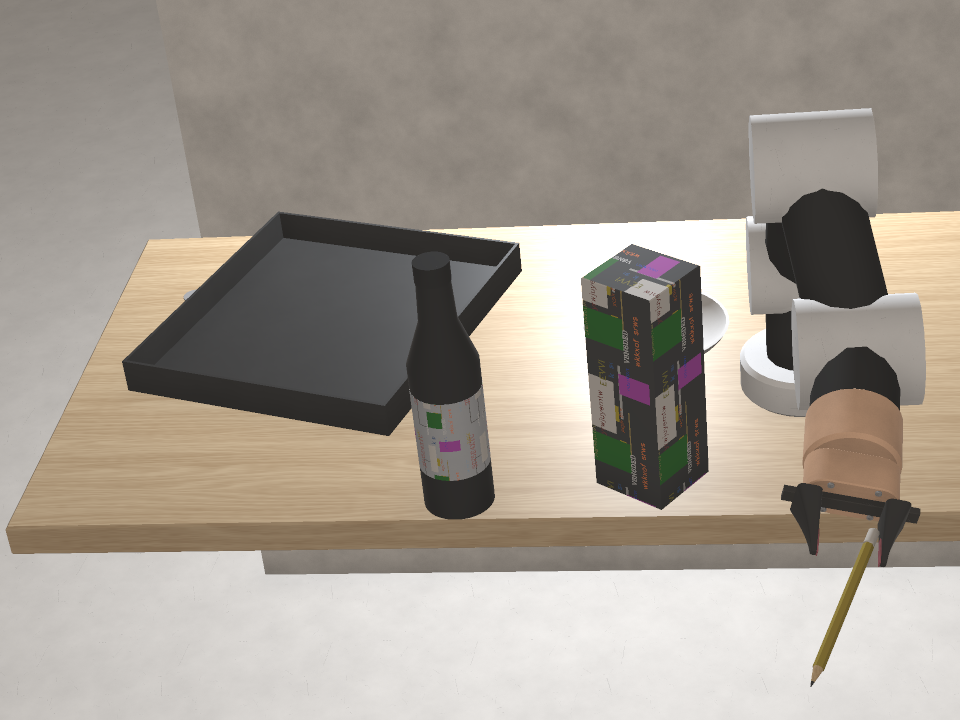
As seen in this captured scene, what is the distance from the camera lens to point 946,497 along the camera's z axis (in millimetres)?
1634

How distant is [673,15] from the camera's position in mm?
2190

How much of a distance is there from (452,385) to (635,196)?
76.8 cm

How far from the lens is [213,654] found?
2.541m

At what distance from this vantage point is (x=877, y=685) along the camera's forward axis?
237.6cm

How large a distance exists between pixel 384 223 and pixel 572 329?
513mm

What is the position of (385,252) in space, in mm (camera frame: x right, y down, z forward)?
(-98, -111, 2071)

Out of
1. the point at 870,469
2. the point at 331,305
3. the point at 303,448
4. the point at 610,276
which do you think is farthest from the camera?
the point at 331,305

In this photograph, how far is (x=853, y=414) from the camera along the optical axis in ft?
4.720

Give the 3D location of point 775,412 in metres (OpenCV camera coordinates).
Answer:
(0.259, 0.046, 1.754)

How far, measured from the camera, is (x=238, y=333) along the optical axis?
77.14 inches

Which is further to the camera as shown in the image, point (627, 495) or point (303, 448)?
point (303, 448)

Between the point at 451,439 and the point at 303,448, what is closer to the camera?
the point at 451,439

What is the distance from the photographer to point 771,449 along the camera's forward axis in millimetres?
1714

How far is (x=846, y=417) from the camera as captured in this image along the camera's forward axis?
1.438 metres

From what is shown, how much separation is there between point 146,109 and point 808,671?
6.896 ft

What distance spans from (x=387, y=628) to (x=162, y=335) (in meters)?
0.745
